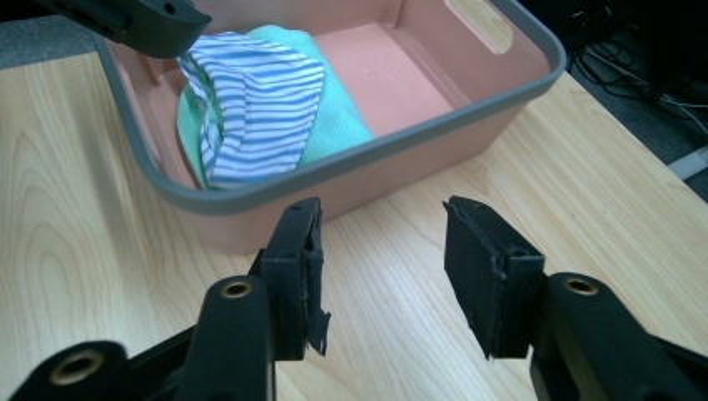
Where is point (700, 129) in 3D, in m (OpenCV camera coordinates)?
(1.416, -0.288, 1.473)

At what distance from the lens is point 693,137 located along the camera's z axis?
4.744 feet

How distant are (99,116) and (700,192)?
1.756 m

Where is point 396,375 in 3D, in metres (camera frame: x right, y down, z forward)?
(0.025, 0.103, 0.213)

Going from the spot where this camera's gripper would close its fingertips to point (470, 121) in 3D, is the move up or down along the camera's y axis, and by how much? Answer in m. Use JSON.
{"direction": "up", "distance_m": 0.052}

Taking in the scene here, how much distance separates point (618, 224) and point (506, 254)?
0.289m

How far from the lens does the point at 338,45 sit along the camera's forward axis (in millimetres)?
343

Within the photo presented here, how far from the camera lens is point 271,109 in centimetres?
26.3

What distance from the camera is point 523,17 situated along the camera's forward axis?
26.3cm

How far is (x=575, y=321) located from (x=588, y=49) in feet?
6.562

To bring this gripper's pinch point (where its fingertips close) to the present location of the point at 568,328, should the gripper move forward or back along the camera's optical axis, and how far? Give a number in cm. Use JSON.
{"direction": "back", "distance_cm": 5.2}

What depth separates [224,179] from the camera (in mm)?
228

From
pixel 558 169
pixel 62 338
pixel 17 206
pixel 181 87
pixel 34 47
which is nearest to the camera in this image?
pixel 62 338

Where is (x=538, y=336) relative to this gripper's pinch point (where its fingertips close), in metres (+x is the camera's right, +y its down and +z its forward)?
(0.029, 0.021, -0.039)

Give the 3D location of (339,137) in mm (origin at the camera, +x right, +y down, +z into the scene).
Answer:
(-10, -44, 258)

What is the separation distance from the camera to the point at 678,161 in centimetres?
132.8

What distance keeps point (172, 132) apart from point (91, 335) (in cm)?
14.4

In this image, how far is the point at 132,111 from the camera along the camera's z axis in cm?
17.4

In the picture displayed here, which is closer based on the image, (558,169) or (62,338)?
(62,338)

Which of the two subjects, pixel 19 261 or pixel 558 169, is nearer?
pixel 19 261

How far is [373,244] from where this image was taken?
0.827 ft

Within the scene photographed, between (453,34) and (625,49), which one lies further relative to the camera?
(625,49)

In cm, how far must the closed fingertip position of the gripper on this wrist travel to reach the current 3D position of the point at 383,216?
15.3

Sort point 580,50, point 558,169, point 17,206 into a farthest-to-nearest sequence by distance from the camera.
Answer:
point 580,50 > point 558,169 > point 17,206

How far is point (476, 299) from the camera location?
0.275 feet

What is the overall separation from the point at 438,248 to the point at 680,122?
1.809 m

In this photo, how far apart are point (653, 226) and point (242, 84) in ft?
1.136
